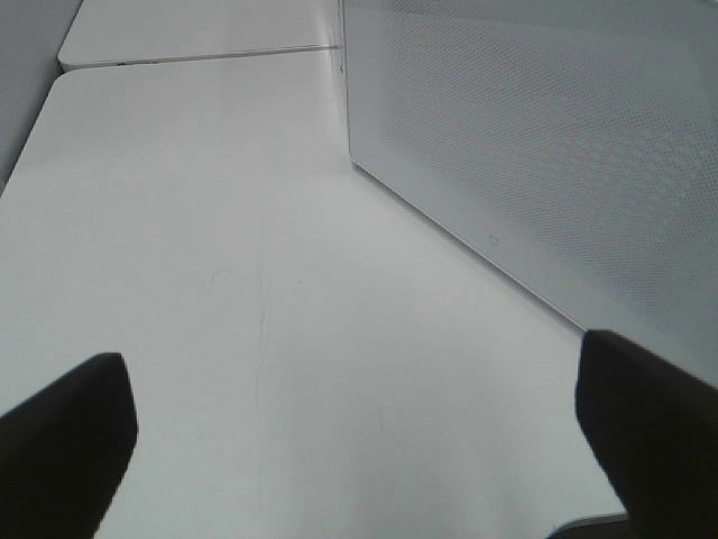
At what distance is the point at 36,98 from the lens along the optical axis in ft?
2.074

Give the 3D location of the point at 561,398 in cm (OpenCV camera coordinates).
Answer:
(13.9, 10.4, 37.8)

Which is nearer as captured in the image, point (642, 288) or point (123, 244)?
point (642, 288)

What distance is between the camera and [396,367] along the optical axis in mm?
397

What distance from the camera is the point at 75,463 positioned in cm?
9.8

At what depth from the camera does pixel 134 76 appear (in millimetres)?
659

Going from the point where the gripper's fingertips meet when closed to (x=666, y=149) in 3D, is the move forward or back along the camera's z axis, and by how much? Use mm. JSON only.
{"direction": "forward", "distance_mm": 158}

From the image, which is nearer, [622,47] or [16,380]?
[622,47]

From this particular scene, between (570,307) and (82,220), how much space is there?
42.1 centimetres

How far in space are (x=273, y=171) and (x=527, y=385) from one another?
0.305 metres

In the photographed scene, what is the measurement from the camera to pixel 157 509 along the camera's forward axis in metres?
0.341

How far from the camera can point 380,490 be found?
343mm

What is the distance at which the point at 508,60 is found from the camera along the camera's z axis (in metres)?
0.325

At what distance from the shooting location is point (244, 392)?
389 mm

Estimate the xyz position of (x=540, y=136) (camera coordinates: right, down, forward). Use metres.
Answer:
(0.111, -0.066, 0.336)

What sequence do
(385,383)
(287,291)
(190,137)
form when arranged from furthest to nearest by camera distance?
(190,137), (287,291), (385,383)

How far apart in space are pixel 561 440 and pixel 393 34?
0.295m

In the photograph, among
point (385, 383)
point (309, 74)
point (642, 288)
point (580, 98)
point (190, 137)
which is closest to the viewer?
point (580, 98)

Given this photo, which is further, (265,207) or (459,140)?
(265,207)

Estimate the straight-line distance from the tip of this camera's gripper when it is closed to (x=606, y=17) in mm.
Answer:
236

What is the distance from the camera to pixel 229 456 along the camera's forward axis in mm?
360

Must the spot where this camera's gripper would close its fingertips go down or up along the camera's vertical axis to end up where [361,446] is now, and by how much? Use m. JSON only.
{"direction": "down", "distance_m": 0.099}

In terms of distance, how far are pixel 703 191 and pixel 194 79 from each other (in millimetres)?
549

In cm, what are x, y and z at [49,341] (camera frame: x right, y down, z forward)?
(-23.2, 7.3, 42.2)

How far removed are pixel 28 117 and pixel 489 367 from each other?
1.800 ft

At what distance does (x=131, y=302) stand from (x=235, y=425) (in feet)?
0.464

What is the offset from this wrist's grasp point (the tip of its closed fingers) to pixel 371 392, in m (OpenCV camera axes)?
(0.011, 0.071, 0.265)
